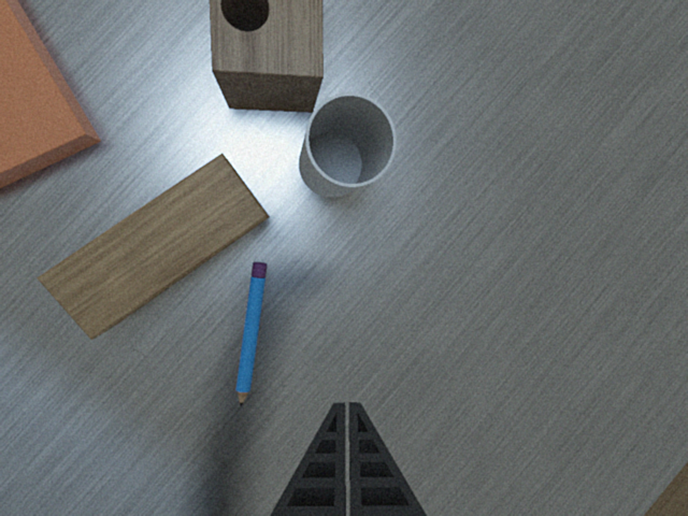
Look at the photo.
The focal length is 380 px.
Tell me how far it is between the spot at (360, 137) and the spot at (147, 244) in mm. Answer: 154
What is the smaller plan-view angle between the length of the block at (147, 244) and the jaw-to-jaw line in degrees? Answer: 35
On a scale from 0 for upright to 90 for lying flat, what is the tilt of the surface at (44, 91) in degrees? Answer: 90
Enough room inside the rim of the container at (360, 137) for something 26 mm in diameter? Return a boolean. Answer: True
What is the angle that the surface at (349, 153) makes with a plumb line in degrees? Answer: 90
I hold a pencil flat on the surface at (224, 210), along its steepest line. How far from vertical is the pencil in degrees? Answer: 90
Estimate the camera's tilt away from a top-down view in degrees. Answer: 11
